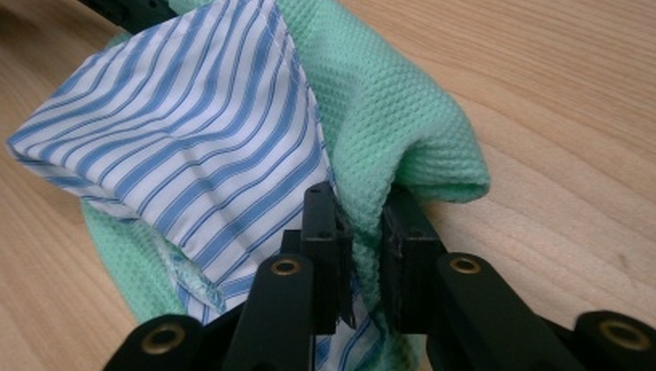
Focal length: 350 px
Q: how far away is the green cloth at (404, 130) from the camera in this shot
Tell me briefly.
A: It's 0.084 m away.
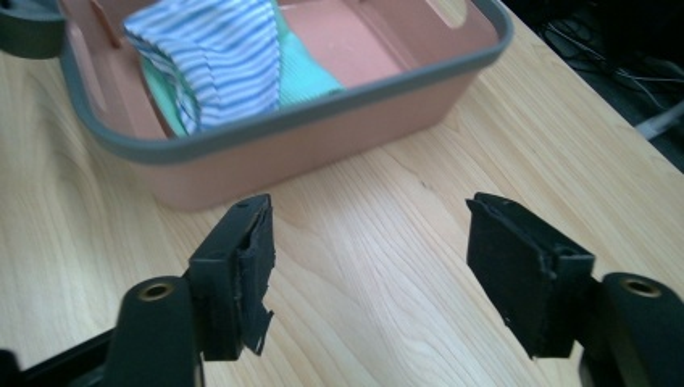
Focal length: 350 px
Q: how far away is the basket at (323, 137) from the camera in this shot
Tell me briefly.
A: It's 0.224 m away.
